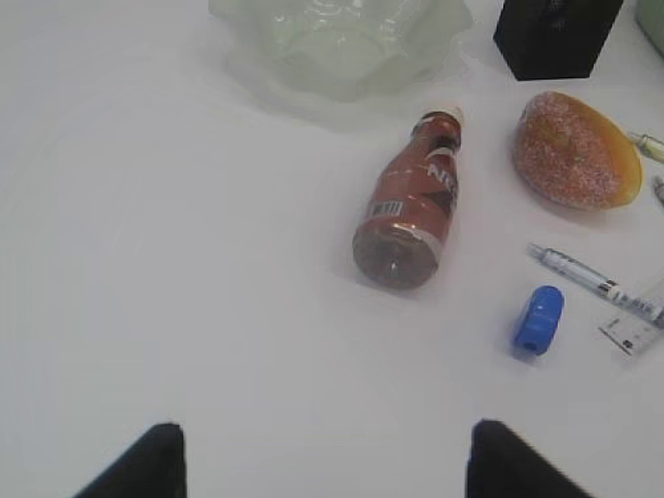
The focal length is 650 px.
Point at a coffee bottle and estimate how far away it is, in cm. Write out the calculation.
Location: (409, 202)
Opposite edges: (374, 187), (454, 212)
Apparent size = sqrt((454 - 374)^2 + (212 - 187)^2) = 84 px
Physical size ≈ 5.5 cm
Distance from the camera = focal length * physical size / apparent size = 650 * 5.5 / 84 = 42.6 cm
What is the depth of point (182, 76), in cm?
56.7
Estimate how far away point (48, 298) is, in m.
0.42
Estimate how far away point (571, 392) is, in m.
0.40
